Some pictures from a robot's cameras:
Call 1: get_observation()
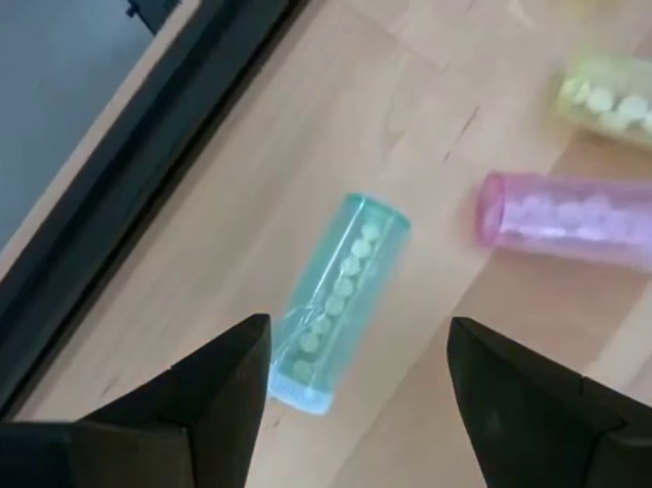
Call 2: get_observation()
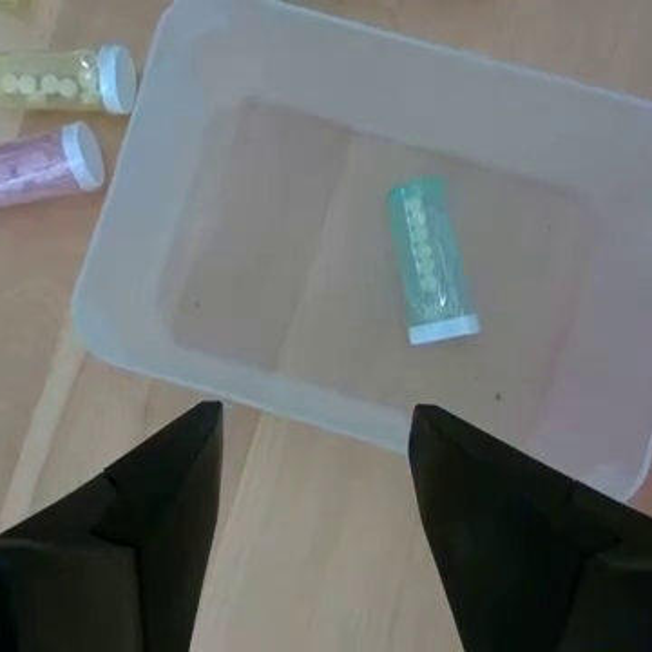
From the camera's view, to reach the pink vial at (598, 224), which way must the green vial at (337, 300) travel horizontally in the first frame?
Right.
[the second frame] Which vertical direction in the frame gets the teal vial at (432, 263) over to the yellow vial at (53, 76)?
Up.
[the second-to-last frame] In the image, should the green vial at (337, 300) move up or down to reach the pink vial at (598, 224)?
Up.
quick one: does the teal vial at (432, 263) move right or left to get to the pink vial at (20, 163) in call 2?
Left.
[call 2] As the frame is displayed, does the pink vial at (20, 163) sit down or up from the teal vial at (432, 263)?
Up.
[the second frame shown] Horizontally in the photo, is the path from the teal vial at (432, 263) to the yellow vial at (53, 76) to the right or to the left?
Left.
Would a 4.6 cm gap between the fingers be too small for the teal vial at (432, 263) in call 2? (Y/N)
N.
